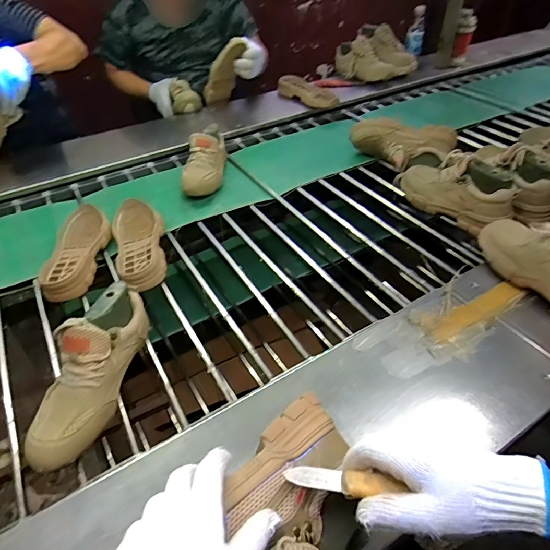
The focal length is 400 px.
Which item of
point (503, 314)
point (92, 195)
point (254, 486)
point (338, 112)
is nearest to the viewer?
point (254, 486)

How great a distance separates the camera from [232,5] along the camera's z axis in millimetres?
1393

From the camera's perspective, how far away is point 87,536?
44.3cm

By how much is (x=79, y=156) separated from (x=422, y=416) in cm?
143.7

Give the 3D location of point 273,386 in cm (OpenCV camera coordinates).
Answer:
(-0.2, 15.1, 54.8)

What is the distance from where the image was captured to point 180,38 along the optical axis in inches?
55.56

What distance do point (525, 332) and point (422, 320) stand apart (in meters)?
0.155

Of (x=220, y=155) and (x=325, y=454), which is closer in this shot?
(x=325, y=454)

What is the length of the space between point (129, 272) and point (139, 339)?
199mm

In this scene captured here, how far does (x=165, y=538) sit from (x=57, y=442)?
0.256 meters

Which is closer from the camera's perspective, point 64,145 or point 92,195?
point 92,195

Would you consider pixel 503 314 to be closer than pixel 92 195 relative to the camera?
Yes

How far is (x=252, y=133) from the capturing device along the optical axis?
1264mm

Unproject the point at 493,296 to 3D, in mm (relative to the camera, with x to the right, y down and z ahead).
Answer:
(369, 37, 685)

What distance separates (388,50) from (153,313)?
1.253m

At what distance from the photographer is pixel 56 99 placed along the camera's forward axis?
155.1 cm

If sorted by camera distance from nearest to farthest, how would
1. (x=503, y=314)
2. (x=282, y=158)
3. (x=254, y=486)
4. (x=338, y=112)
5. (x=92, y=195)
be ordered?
(x=254, y=486) → (x=503, y=314) → (x=92, y=195) → (x=282, y=158) → (x=338, y=112)

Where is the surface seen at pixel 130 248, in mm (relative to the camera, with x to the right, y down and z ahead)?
(-297, -55, 833)

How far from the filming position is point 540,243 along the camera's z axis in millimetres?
645

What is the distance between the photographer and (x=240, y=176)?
43.11 inches

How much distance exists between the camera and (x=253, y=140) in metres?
1.259

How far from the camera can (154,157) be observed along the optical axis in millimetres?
1163

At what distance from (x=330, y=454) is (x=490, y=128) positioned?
1264 millimetres
